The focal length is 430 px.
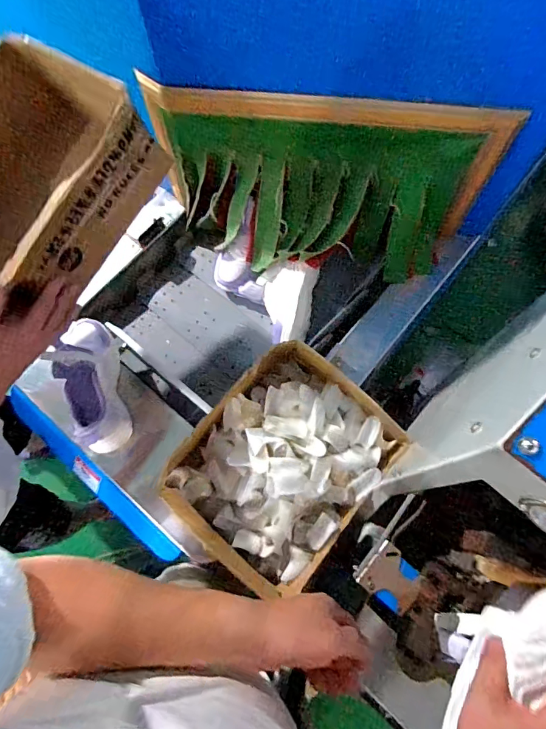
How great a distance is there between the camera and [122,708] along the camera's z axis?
0.34 meters

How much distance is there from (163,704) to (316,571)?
0.988 feet

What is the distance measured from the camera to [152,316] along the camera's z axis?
2.951 feet

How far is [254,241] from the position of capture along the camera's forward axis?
2.728ft

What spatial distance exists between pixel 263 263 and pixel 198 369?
24.7 centimetres

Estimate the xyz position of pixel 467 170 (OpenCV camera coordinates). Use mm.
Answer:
(331, -330, 721)

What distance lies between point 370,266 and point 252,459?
0.44 metres

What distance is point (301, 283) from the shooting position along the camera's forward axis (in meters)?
0.80

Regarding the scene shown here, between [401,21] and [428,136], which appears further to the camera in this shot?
[401,21]

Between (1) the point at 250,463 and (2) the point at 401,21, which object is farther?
(2) the point at 401,21

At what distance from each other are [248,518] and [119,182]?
1.623 ft

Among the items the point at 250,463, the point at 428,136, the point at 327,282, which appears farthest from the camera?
the point at 327,282

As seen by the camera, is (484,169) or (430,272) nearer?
(484,169)

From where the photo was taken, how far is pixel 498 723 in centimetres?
35.7

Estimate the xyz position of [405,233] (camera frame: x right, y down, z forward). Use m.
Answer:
(0.245, -0.242, 0.788)

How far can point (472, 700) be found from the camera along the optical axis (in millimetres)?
377

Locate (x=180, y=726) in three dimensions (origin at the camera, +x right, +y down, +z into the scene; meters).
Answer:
(-0.073, 0.285, 0.335)

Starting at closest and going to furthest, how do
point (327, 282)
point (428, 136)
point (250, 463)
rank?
point (250, 463) < point (428, 136) < point (327, 282)

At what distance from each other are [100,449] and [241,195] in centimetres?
51.8

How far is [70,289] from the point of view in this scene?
54.4 centimetres

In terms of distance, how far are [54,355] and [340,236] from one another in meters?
0.53

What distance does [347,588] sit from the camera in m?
0.61

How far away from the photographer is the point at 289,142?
0.72 metres
